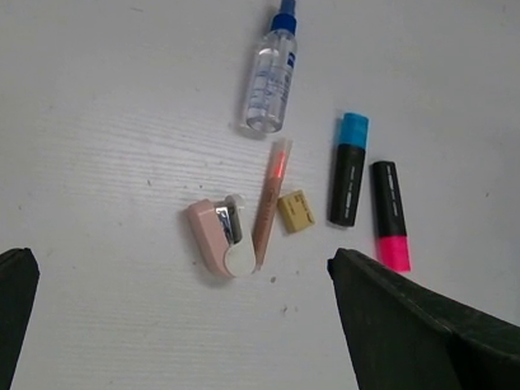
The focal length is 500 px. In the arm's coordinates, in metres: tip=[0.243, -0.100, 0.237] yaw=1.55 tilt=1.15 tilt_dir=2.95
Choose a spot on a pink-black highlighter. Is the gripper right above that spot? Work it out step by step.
Pink-black highlighter: pixel (390, 222)
Going straight down, the gripper lands at: (85, 294)
Error right in the image ≈ 0.269 m
Error up in the image ≈ 0.068 m
Image right, in the arm's axes = (cos(yaw), sin(yaw)) = (cos(1.55), sin(1.55)) = (0.021, 1.000)
Image up, in the arm's axes = (-sin(yaw), cos(yaw)) = (-1.000, 0.021)
Move = error right × image right + error up × image up = 0.269 × (0.021, 1.000) + 0.068 × (-1.000, 0.021) = (-0.062, 0.270) m
New position = tip + move = (0.243, -0.100) + (-0.062, 0.270) = (0.181, 0.170) m
Distance to move = √((-0.062)² + 0.270²) = 0.277 m
Lined up (within 0.02 m)? 0.277 ≥ 0.02, so no
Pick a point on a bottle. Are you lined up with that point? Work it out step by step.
Bottle: pixel (268, 90)
Going straight down, the gripper lands at: (85, 294)
Error right in the image ≈ 0.138 m
Error up in the image ≈ 0.168 m
Image right, in the arm's axes = (cos(yaw), sin(yaw)) = (cos(1.55), sin(1.55)) = (0.021, 1.000)
Image up, in the arm's axes = (-sin(yaw), cos(yaw)) = (-1.000, 0.021)
Move = error right × image right + error up × image up = 0.138 × (0.021, 1.000) + 0.168 × (-1.000, 0.021) = (-0.165, 0.142) m
New position = tip + move = (0.243, -0.100) + (-0.165, 0.142) = (0.078, 0.042) m
Distance to move = √((-0.165)² + 0.142²) = 0.218 m
Lined up (within 0.02 m)? 0.218 ≥ 0.02, so no
